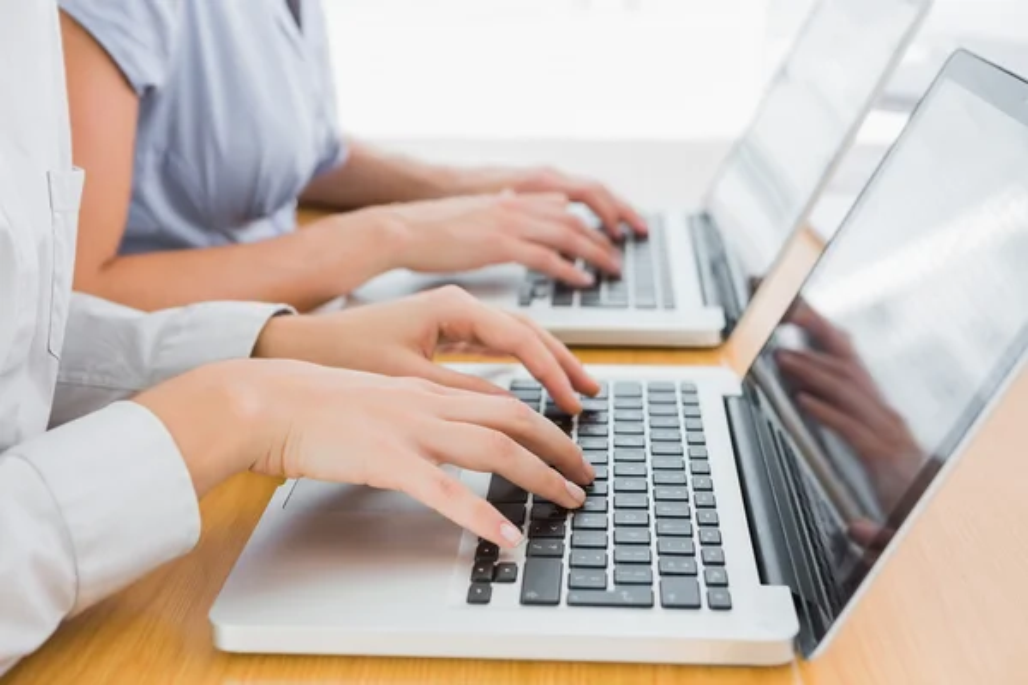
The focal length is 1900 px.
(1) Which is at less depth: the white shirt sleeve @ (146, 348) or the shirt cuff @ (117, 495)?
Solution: the shirt cuff
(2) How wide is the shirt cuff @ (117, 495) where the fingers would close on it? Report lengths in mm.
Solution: about 75 millimetres
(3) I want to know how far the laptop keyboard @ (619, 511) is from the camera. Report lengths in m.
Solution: about 0.890 metres
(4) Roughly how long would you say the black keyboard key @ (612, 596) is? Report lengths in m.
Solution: about 0.036 metres
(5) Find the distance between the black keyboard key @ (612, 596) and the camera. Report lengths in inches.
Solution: about 32.1 inches
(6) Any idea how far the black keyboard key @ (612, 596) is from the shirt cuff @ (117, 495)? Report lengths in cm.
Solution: about 22.2 centimetres
